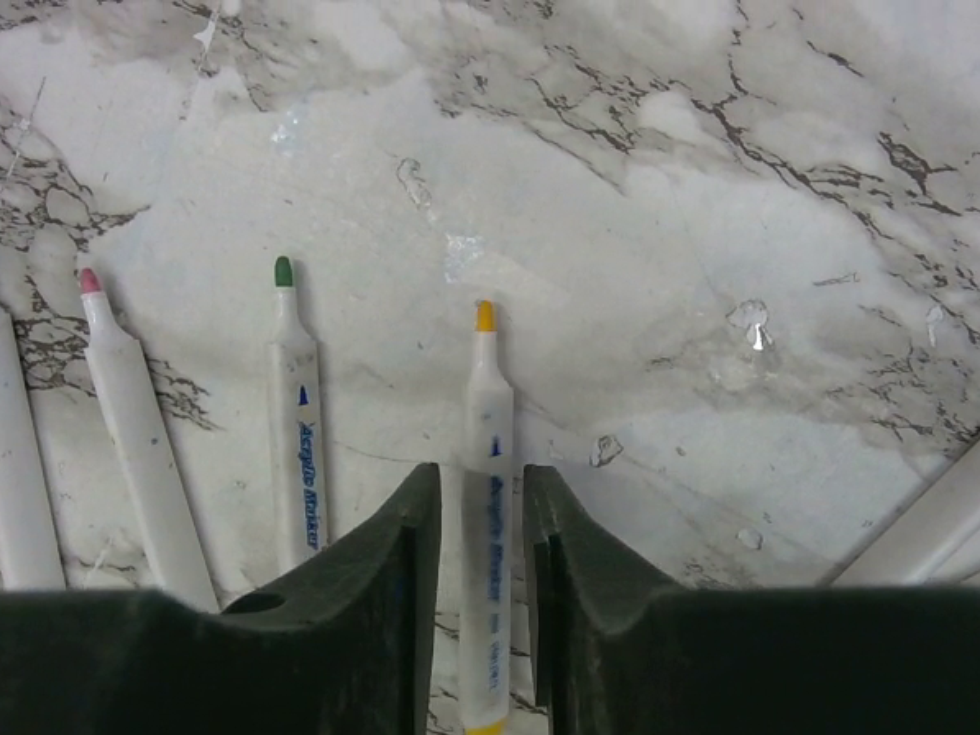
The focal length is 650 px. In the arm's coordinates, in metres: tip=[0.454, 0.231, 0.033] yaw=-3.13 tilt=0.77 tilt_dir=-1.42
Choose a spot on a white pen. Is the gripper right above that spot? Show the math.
White pen: at (119, 368)
Where the gripper would land: (488, 469)
Offset right in the picture ≈ -0.095 m
Offset up in the picture ≈ 0.024 m
Picture right, in the arm's axes = (cos(yaw), sin(yaw)) = (cos(-3.13), sin(-3.13)) = (-1.000, -0.012)
Picture up, in the arm's axes = (-sin(yaw), cos(yaw)) = (0.012, -1.000)
Move = offset right × picture right + offset up × picture up = -0.095 × (-1.000, -0.012) + 0.024 × (0.012, -1.000) = (0.095, -0.023) m
Target = tip + move = (0.454, 0.231) + (0.095, -0.023) = (0.549, 0.208) m
Distance to move = √(0.095² + (-0.023)²) = 0.098 m
Lined up (within 0.02 m)? 0.098 ≥ 0.02, so no
